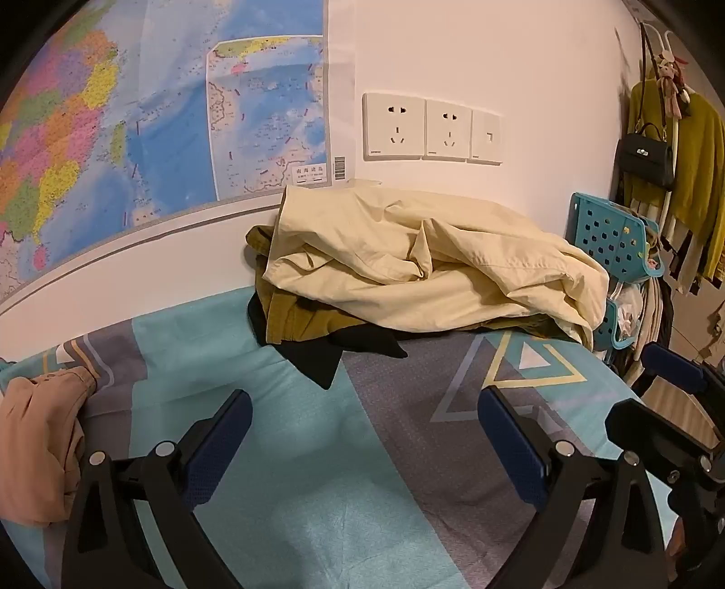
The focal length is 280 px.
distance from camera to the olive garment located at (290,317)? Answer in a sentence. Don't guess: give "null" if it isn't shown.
Along the camera's viewing axis, the olive garment located at (290,317) is 0.283m out.
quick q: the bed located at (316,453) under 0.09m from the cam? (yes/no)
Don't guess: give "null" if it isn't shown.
no
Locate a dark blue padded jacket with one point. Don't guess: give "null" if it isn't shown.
null
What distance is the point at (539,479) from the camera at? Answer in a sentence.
Along the camera's viewing axis, the point at (539,479) is 0.054m out.
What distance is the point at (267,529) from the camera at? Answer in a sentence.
Seen from the camera, the point at (267,529) lies at a depth of 0.156m.
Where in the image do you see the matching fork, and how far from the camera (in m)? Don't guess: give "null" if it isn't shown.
null
